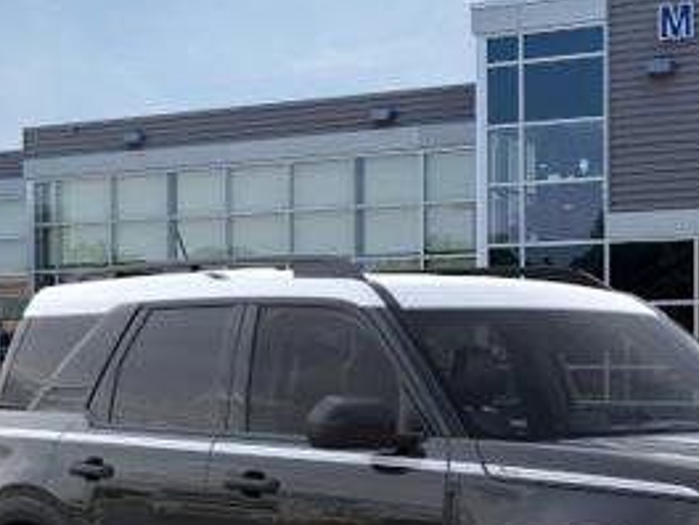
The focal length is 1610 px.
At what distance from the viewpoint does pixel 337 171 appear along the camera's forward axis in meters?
35.9

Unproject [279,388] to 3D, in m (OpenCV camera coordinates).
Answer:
(-0.25, 0.45, 5.80)

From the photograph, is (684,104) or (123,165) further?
(123,165)

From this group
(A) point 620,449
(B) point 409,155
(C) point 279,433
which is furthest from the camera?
(B) point 409,155

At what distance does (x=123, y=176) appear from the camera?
1553 inches

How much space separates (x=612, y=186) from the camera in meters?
29.0

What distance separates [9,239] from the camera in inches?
1684

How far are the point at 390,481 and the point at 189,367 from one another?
1324 mm

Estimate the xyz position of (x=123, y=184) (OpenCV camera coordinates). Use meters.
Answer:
(-5.40, -1.85, 39.49)

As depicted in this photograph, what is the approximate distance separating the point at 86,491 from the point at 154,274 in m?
0.95

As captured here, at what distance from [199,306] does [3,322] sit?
36563 mm

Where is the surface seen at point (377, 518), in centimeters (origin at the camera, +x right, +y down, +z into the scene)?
(9, 82, 514)

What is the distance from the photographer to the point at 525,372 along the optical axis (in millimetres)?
5433

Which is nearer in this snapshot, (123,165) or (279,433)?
(279,433)

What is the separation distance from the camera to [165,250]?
125ft

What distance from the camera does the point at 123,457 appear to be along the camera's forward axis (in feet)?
20.4

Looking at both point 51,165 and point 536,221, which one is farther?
point 51,165

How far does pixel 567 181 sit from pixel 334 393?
2446 centimetres

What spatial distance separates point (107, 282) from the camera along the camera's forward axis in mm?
6999

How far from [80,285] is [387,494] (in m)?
2.52

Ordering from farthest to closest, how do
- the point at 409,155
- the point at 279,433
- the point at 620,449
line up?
the point at 409,155 > the point at 279,433 > the point at 620,449

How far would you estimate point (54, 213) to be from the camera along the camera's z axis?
4076 cm

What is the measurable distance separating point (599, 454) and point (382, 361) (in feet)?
3.34
